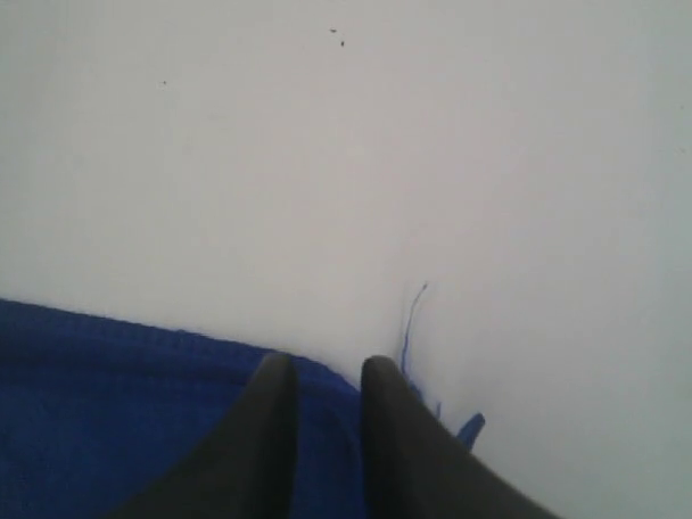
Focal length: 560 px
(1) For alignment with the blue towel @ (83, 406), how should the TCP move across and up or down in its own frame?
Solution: left: 6.8 centimeters, down: 2.6 centimeters
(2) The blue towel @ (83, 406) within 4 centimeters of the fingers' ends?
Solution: no
